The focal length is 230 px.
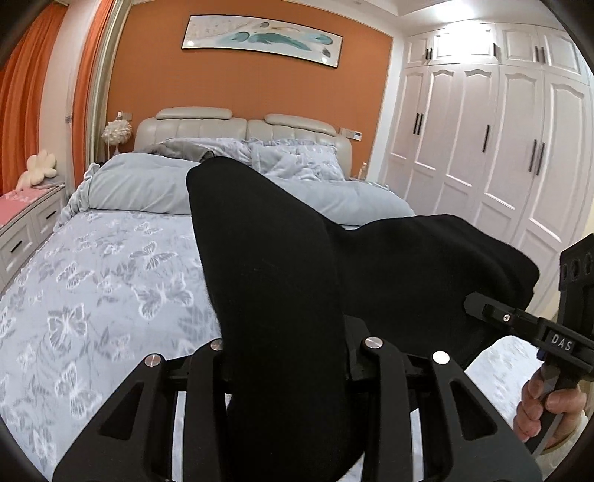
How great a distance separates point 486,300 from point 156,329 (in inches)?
20.79

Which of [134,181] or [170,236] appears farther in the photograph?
[134,181]

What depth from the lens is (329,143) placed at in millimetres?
1814

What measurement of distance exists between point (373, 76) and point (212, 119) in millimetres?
1686

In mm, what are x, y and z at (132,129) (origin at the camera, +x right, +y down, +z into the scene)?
(-1501, -1028, 1512)

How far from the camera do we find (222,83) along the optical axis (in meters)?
1.57

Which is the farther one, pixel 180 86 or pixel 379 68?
pixel 379 68

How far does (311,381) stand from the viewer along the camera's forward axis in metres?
0.06

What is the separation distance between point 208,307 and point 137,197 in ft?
2.22

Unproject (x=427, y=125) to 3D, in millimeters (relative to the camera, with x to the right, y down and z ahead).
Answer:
(1209, -1067, 1650)

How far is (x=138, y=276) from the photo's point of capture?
1.652 ft

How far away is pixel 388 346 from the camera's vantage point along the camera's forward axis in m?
0.08

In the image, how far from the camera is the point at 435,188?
5.388 feet

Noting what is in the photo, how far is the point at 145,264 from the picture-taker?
554 mm

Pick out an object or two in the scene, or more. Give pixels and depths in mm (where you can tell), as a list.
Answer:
- white dresser (22, 230)
- bed (93, 297)
- folded grey duvet (141, 189): 813 mm
- black pants (282, 282)

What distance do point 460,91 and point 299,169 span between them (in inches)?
61.82

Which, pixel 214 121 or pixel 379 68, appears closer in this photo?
pixel 214 121

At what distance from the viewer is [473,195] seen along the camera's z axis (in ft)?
4.16
